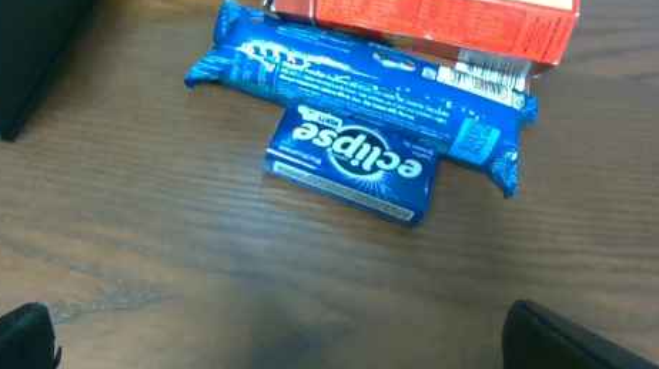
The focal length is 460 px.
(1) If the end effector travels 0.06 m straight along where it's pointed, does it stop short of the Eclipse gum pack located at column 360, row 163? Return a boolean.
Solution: True
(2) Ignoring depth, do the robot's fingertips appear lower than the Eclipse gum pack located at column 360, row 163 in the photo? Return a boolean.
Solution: True.
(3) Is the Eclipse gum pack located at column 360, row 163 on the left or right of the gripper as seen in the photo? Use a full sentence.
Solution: Measured against the claw, the Eclipse gum pack located at column 360, row 163 lies right.
